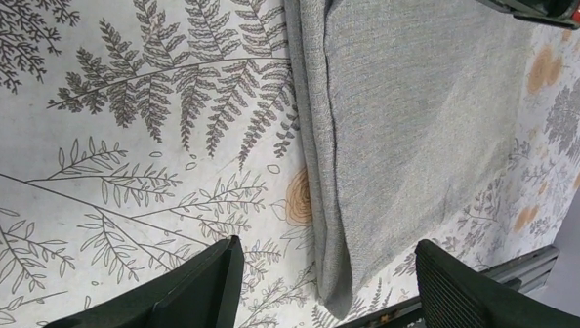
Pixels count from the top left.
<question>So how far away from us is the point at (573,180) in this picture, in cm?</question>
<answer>I'd estimate 62.7 cm.</answer>
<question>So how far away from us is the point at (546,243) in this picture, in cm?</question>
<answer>I'd estimate 65.5 cm.</answer>
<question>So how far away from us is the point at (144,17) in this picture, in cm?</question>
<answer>I'd estimate 15.5 cm.</answer>
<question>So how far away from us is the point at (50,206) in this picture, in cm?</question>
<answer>I'd estimate 15.7 cm.</answer>
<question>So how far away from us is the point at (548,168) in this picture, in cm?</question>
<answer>I'd estimate 51.5 cm.</answer>
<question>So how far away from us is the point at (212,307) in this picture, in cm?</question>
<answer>I'd estimate 11.1 cm.</answer>
